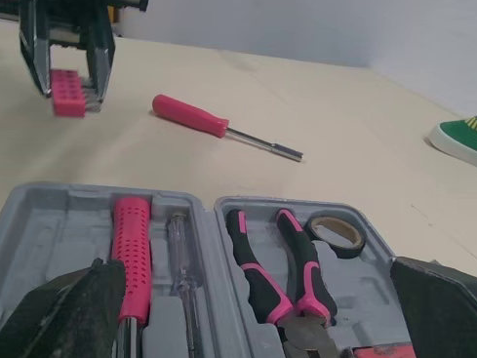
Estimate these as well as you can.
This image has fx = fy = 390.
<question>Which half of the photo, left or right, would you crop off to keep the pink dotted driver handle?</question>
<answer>Right.</answer>
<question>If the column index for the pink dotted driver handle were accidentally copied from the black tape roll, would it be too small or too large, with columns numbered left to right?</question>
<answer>Too large.</answer>
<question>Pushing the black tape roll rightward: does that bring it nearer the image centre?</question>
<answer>No.</answer>
